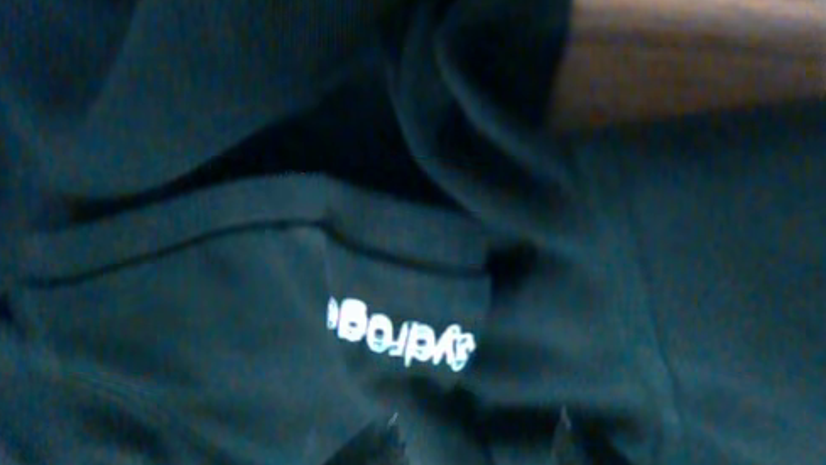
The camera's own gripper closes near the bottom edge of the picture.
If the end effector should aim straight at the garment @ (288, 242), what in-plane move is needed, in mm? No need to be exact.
left 57 mm / up 3 mm
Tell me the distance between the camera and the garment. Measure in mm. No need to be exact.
163 mm
